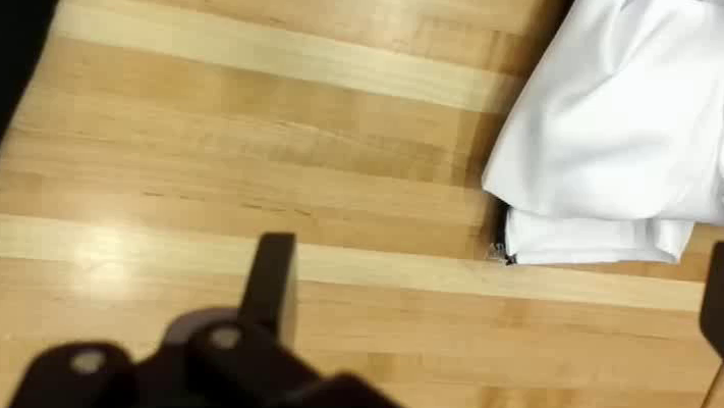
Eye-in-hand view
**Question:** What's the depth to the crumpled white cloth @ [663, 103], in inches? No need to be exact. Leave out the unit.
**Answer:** 18

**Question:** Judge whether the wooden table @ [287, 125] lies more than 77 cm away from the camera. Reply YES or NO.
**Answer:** NO

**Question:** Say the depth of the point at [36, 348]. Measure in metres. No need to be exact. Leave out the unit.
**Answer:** 0.45

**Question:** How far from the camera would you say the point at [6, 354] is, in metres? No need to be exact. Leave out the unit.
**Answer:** 0.45

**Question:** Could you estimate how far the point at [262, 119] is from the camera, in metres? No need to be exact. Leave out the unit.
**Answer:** 0.43

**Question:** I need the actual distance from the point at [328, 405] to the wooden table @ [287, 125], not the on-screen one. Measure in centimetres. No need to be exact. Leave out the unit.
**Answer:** 36

